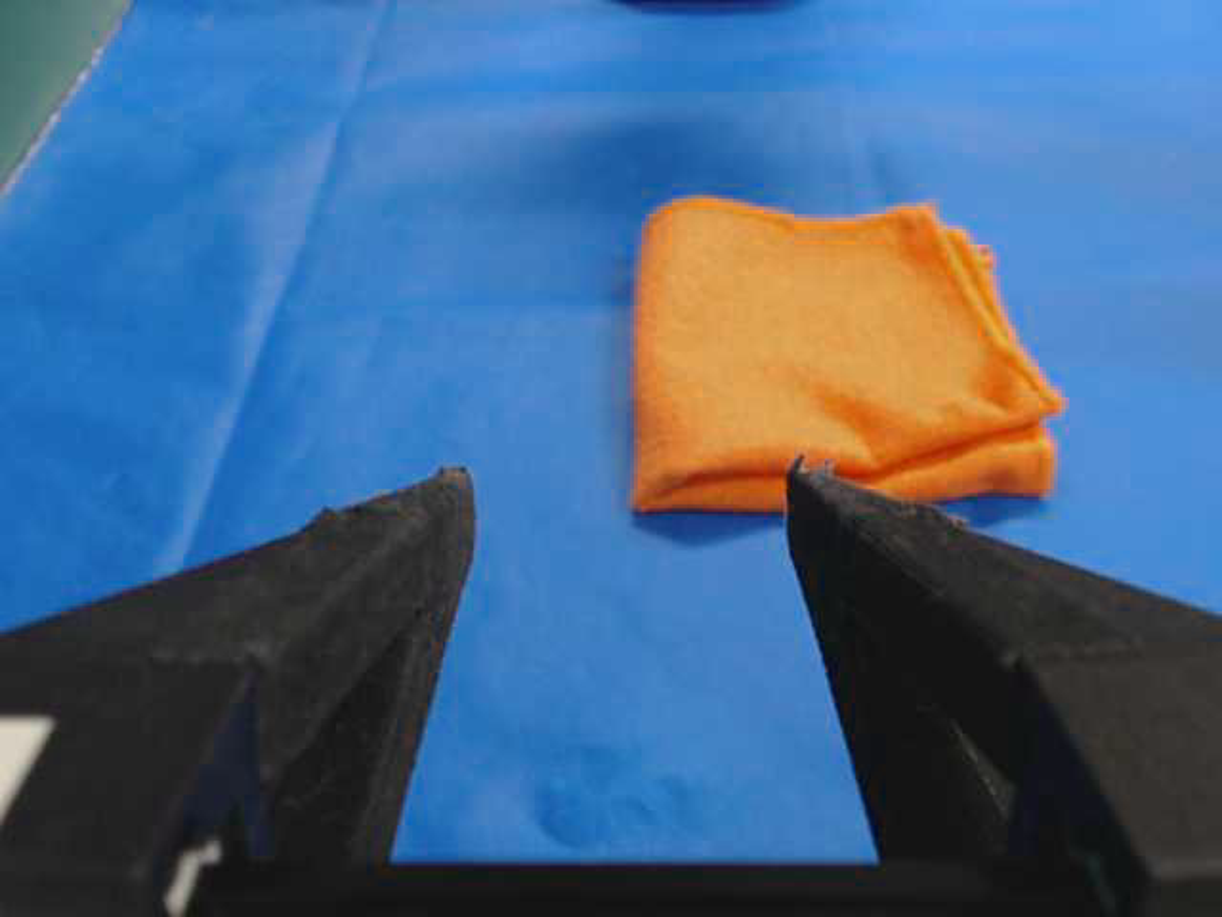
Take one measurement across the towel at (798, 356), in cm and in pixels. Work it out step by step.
Real size ≈ 14.2 cm
Opposite edges: (634, 356), (1026, 356)
Size in pixels = 1026 - 634 = 392 px
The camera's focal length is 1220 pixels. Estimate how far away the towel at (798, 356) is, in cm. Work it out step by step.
Distance = focal length * real size / size in pixels = 1220 * 14.2 / 392 = 44.2 cm
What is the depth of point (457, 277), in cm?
54.1
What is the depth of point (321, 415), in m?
0.481
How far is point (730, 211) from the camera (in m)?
0.516
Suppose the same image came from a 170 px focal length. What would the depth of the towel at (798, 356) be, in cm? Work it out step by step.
Distance = focal length * real size / size in pixels = 170 * 14.2 / 392 = 6.2 cm
